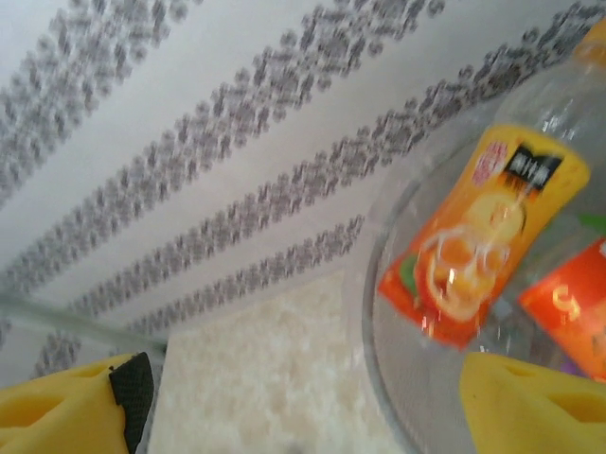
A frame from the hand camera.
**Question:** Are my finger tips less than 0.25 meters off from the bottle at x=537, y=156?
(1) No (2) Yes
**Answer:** 2

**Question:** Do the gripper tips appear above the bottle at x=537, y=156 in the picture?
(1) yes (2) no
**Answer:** 2

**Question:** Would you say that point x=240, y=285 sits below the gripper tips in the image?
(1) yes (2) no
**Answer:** 2

